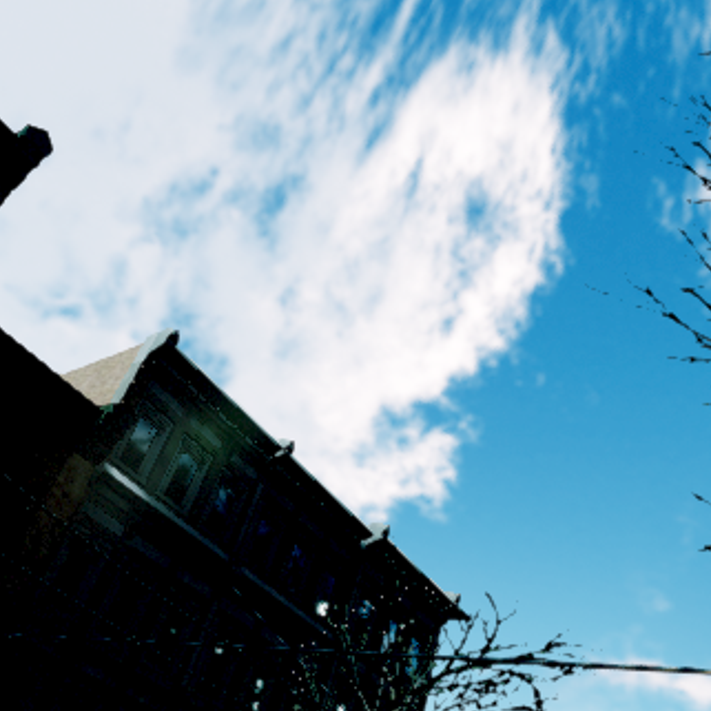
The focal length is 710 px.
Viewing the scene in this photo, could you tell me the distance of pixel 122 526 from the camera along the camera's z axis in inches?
655

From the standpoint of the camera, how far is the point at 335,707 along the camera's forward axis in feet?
68.5

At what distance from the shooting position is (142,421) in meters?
18.0

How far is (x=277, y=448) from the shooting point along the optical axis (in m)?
20.8

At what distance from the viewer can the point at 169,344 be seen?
18.3m

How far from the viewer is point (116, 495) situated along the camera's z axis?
1655 cm

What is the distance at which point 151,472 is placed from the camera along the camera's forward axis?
17722 mm
